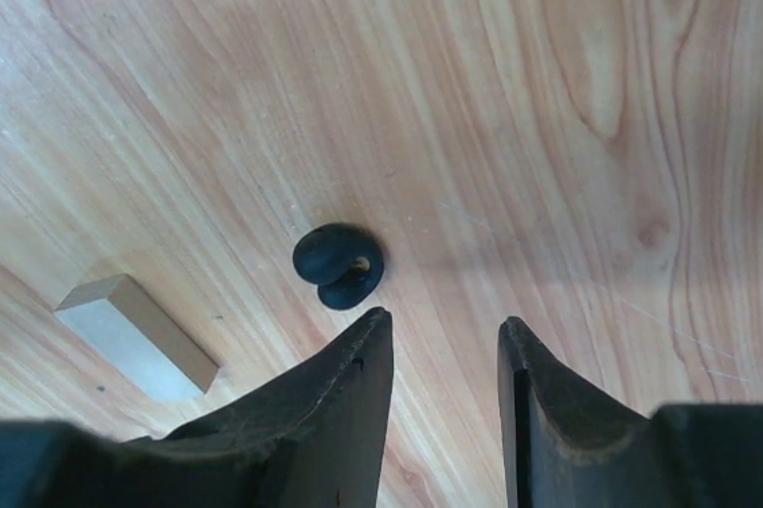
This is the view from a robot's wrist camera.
<question>Suppose two copies of the small wooden block at pixel (x=109, y=311) slid sideways at the same speed in opposite directions. Which way, right or left, is the one that exits the photo first going?</question>
<answer>left</answer>
<question>From this camera angle, which side of the small wooden block at pixel (x=109, y=311) should you search to find the black earbud at pixel (x=339, y=257): left or right?</question>
<answer>right</answer>
